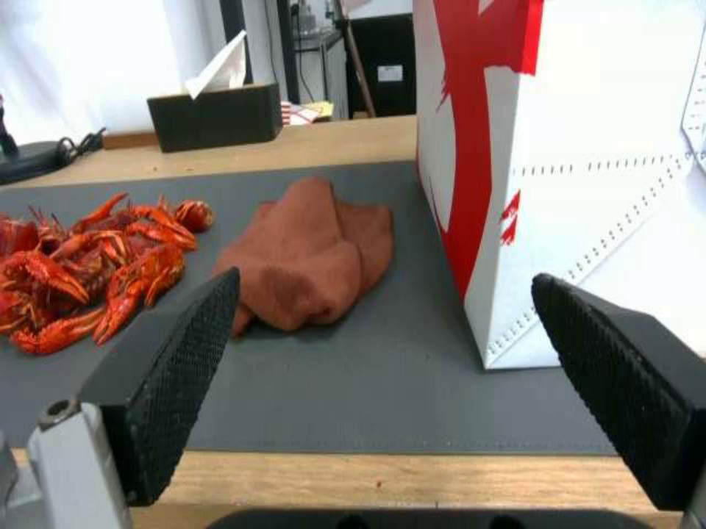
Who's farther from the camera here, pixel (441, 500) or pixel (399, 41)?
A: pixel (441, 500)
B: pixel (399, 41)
B
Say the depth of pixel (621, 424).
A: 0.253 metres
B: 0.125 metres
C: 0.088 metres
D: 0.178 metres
C
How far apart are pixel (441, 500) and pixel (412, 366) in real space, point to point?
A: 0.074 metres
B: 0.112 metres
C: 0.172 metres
A
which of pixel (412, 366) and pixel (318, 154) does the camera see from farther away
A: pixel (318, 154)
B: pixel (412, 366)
A
